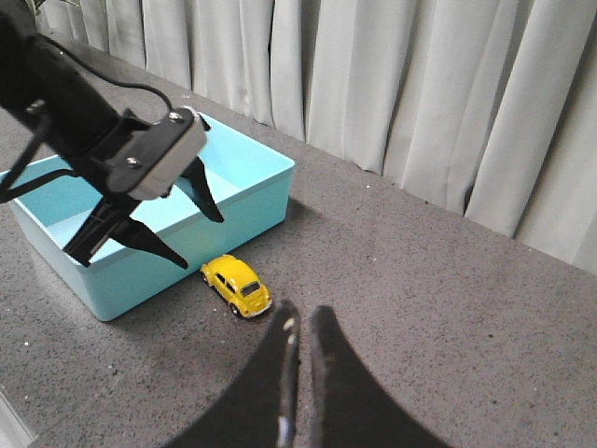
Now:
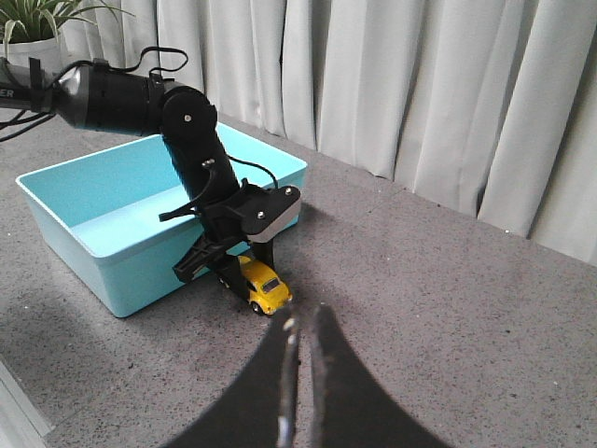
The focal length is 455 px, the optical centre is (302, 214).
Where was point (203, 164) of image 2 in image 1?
moved
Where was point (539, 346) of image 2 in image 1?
[521, 351]
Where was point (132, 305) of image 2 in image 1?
[116, 309]
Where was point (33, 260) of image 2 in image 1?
[14, 259]
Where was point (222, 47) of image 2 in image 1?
[209, 31]
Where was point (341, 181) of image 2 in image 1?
[330, 175]
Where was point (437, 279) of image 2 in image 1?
[422, 281]
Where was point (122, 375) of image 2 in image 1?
[106, 382]
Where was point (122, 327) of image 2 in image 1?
[106, 331]
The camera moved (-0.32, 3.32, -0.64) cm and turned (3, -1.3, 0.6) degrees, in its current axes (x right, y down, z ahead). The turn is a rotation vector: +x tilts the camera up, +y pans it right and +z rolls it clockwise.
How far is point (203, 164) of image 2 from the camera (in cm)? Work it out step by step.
In image 1: it moved, so can't triangulate
Depth by eye: about 44.9 cm
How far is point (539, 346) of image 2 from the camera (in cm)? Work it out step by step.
In image 1: (521, 351)
Lens distortion: small
Corrected for the turn = (521, 351) rotated by (-3, 1.3, -0.6) degrees = (539, 377)
Disparity in y = 377 - 346 = 31 px
Pixels from centre = 377 - 214 = 163 px
Depth = (focal length * move down - pixels from centre * move ahead) / disparity = (455 * 3.32 - 163 * (-0.64)) / 31 = (1510.6 - (-104.32)) / 31 = 1614.92 / 31 = 52.1 cm
